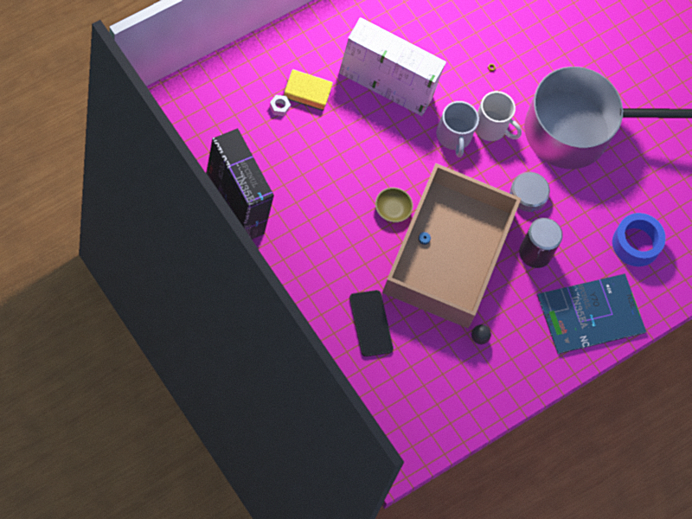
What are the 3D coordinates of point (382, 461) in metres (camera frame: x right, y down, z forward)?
(0.070, 0.387, 4.131)

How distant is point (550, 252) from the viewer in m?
4.615

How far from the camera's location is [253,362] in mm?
4560

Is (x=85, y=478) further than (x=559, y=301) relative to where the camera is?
Yes

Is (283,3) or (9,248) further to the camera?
(9,248)

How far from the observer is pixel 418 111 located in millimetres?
4792

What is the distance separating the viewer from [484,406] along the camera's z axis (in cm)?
455.0

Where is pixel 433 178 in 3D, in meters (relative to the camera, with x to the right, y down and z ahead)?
(0.192, -0.177, 4.726)

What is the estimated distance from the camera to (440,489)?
17.452ft

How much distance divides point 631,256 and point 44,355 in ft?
4.982

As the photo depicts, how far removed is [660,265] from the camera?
15.541 feet

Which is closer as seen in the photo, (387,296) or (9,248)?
(387,296)

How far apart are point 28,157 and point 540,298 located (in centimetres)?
154.4

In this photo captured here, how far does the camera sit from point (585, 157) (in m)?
4.754

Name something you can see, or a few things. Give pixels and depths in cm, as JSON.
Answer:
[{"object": "can", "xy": [541, 242], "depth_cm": 459.7}, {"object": "box", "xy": [240, 182], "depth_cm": 445.8}]

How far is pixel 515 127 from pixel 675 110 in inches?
13.99

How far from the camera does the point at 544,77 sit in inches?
187.14

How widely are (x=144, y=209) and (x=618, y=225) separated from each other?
1035 millimetres
